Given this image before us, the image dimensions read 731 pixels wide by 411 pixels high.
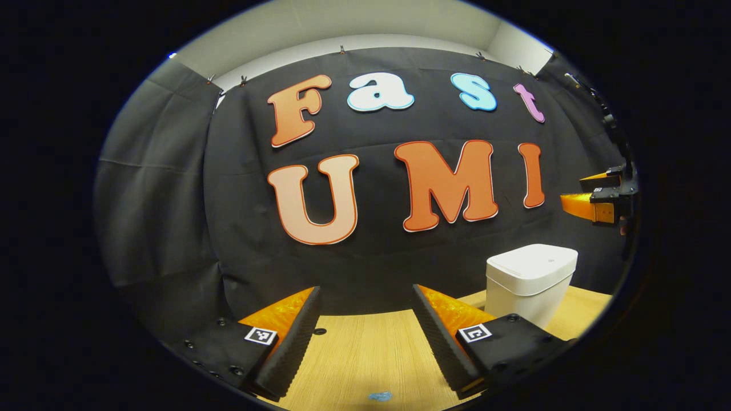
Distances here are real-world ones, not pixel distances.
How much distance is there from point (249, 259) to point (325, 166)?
1.547 ft

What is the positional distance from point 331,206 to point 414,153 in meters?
0.33

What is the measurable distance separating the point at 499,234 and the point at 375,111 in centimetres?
64.9

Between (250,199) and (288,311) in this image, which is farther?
(250,199)

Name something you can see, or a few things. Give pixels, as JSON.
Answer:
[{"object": "closed lid", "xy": [533, 259]}, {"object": "black cloth wall", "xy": [171, 200]}]

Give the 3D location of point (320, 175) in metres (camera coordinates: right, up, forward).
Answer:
(-0.146, 0.125, 0.569)

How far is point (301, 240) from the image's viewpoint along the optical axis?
0.59 metres

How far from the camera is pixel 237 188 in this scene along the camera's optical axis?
1.793 ft

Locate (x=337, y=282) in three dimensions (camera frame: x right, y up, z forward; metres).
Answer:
(-0.101, -0.298, 0.601)

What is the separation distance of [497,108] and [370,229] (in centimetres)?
81.8

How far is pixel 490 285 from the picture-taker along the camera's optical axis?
335mm

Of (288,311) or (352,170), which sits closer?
(288,311)

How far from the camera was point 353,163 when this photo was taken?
54.8cm

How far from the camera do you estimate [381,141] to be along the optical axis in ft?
1.77

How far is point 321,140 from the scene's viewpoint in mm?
557

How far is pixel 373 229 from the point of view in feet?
1.90

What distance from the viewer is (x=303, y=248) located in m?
0.60
